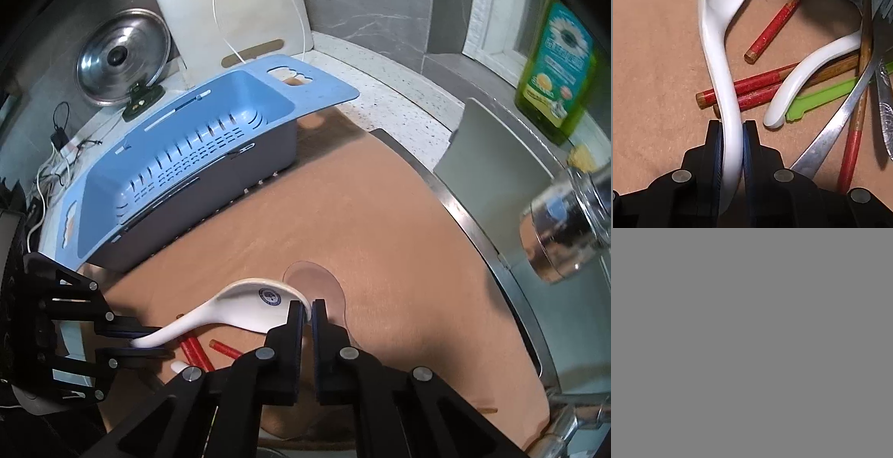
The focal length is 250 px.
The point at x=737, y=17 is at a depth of 15 centimeters.
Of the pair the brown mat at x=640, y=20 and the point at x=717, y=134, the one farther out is the brown mat at x=640, y=20.
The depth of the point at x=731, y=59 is 14 centimeters.
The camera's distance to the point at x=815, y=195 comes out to 7 centimeters.
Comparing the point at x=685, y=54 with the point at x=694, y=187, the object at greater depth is the point at x=685, y=54.
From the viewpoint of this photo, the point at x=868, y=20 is 14 centimeters away.
